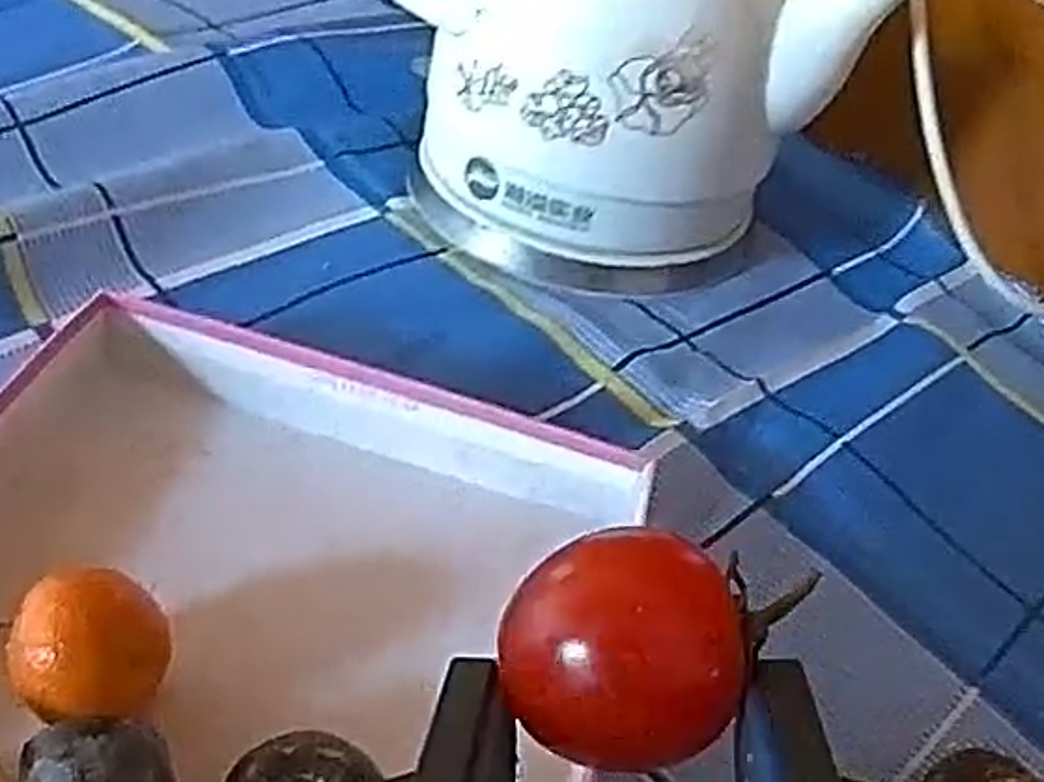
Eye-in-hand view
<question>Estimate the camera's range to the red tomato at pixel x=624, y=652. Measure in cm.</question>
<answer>10.8 centimeters</answer>
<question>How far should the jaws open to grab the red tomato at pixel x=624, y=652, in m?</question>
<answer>0.026 meters</answer>
